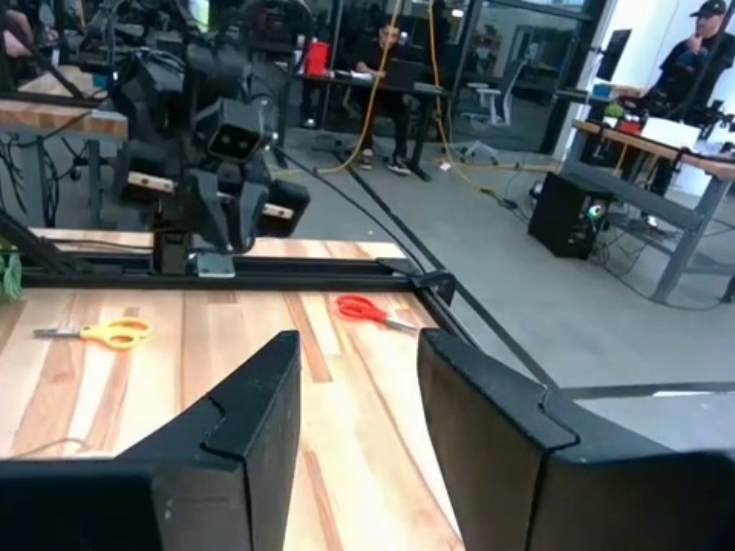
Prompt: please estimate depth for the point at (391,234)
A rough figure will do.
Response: 337 cm

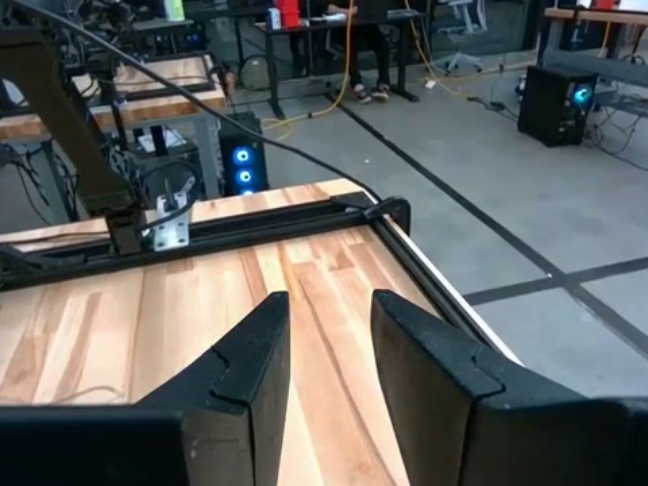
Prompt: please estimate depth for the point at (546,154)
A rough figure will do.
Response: 315 cm

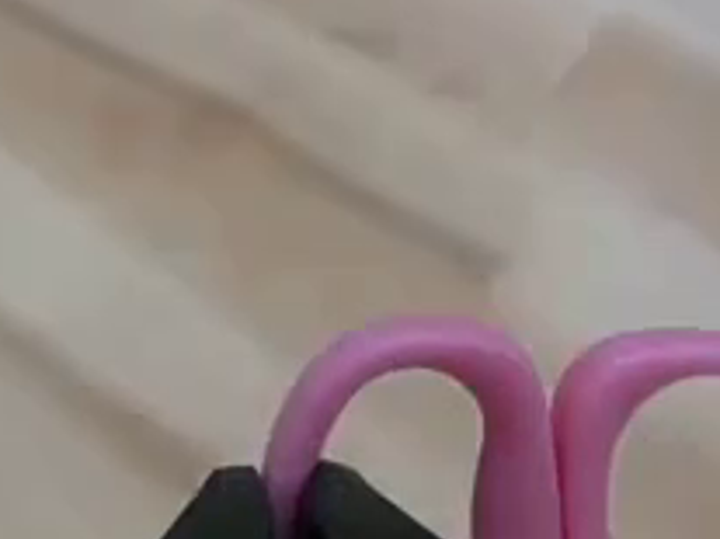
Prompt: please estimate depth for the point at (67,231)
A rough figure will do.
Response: 39 cm

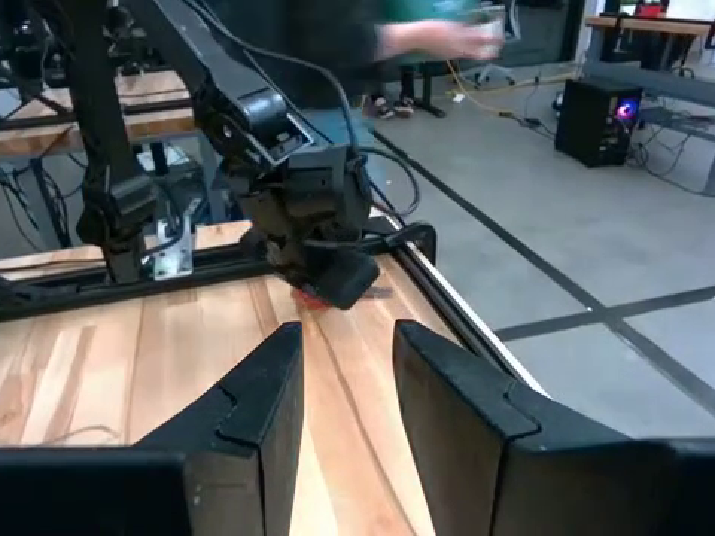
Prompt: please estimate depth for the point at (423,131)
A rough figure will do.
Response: 416 cm

